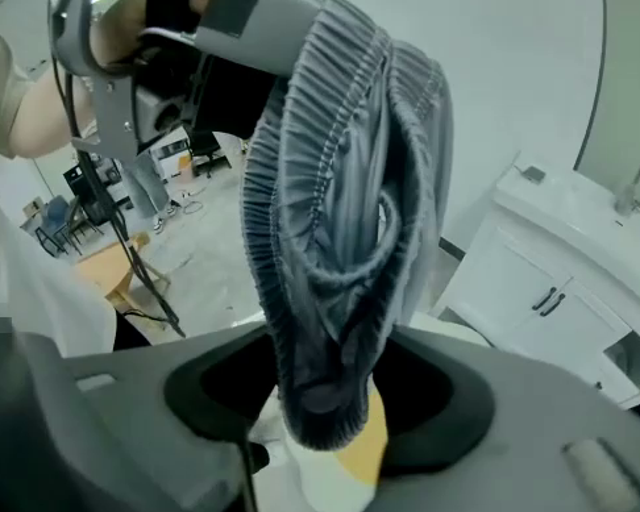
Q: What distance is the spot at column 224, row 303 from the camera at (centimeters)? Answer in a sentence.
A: Its depth is about 119.6 cm.
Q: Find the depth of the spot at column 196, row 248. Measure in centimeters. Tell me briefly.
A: Somewhere near 158.2 cm.
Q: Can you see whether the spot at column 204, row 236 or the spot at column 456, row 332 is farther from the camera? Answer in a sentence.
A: The spot at column 204, row 236, it's more distant.
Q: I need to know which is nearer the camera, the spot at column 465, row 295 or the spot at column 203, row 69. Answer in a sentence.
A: The spot at column 203, row 69 is closest.
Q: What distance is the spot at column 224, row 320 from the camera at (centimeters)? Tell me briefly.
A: Around 111.9 cm.
